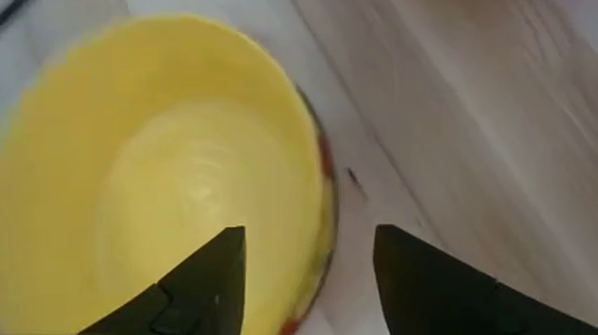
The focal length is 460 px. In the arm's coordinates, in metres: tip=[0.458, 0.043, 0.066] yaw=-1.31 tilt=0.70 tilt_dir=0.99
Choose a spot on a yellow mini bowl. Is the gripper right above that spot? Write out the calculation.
Yellow mini bowl: pixel (150, 187)
Spot straight below the gripper: (396, 244)
Gap right in the image ≈ -0.088 m
Gap up in the image ≈ 0.024 m
Image right, in the arm's axes = (cos(yaw), sin(yaw)) = (cos(-1.31), sin(-1.31)) = (0.258, -0.966)
Image up, in the arm's axes = (-sin(yaw), cos(yaw)) = (0.966, 0.258)
Move = gap right × image right + gap up × image up = -0.088 × (0.258, -0.966) + 0.024 × (0.966, 0.258) = (0.000, 0.091) m
Goal = tip + move = (0.458, 0.043) + (0.000, 0.091) = (0.458, 0.134) m
Length of the move = √(0.000² + 0.091²) = 0.091 m
Lined up (within 0.02 m)? 0.091 ≥ 0.02, so no
